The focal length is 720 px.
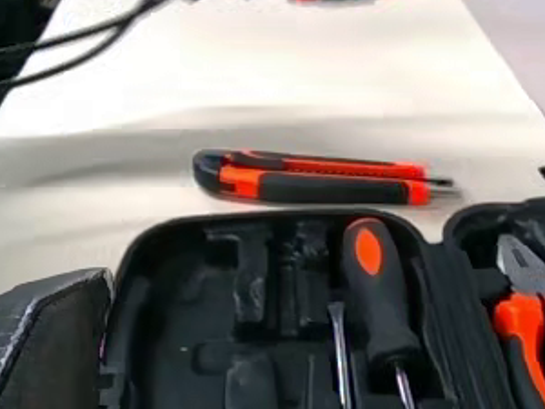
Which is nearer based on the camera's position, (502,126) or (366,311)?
(366,311)

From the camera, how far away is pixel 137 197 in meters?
0.426

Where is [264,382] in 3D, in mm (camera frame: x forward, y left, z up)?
(273, 3, -69)

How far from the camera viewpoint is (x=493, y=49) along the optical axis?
611 mm

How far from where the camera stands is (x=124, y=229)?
0.400 meters

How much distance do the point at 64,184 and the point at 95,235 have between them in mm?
59

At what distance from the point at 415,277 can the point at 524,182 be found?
5.79 inches

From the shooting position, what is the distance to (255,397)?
0.268m

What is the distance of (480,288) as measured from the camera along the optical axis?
0.314 m

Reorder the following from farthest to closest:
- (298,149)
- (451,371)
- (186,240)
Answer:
(298,149) > (186,240) > (451,371)

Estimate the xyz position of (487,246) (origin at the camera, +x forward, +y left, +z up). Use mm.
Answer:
(355, -107, -21)

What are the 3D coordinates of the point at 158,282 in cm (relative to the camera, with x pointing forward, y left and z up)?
(33.7, 5.3, -3.7)

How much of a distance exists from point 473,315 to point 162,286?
0.142 meters

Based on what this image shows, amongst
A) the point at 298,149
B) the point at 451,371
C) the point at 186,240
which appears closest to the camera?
the point at 451,371

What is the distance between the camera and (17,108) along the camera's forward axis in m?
0.521

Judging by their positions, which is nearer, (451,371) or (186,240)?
(451,371)

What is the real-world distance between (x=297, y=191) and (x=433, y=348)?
5.94 inches

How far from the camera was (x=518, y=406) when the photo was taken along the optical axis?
0.259 m

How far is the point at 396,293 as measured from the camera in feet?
1.006

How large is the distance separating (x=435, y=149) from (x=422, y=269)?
163mm

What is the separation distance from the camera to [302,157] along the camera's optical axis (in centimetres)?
43.4

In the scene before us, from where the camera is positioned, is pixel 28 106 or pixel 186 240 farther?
pixel 28 106

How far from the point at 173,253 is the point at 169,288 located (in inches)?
0.78
